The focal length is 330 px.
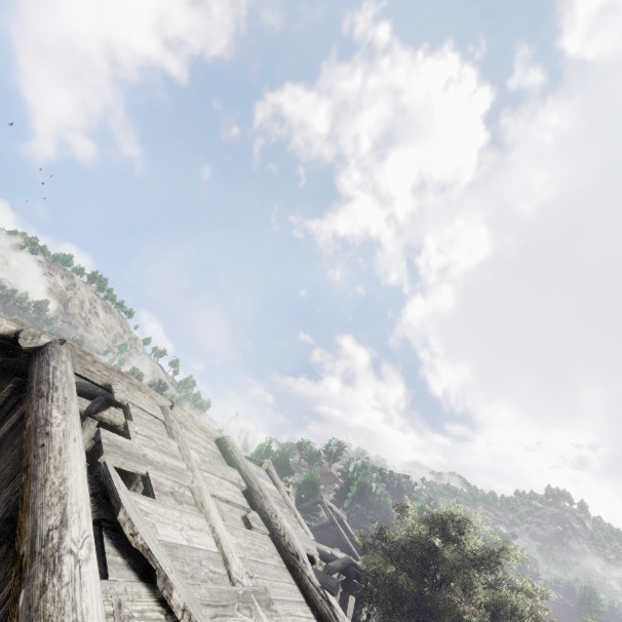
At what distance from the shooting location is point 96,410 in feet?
27.9

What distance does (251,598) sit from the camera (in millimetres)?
4293

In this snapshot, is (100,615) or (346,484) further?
(346,484)

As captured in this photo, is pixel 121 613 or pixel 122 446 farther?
pixel 122 446

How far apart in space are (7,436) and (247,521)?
4.14m

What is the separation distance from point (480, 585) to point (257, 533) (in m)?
13.8

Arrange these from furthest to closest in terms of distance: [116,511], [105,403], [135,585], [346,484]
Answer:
[346,484] → [105,403] → [116,511] → [135,585]

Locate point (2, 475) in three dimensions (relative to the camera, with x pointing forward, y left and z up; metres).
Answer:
(4.09, 3.80, -2.05)

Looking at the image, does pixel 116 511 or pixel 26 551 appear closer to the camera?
pixel 26 551

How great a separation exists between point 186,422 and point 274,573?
370 cm

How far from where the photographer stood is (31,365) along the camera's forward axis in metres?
5.45

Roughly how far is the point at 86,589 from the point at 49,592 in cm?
25

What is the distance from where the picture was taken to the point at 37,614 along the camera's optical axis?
2443 millimetres

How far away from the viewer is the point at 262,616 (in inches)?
163

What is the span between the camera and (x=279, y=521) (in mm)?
6833

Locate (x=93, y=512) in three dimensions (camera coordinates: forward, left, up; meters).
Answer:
(3.53, 2.32, -2.17)

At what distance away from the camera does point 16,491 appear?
3.58 metres

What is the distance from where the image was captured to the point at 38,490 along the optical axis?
11.1 ft

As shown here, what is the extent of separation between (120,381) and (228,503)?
325 cm

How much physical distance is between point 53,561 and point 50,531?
12.6 inches

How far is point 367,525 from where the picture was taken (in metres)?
41.7

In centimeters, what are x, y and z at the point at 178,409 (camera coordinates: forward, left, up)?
(765, 308, -230)

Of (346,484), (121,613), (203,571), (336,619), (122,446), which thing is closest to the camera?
(121,613)
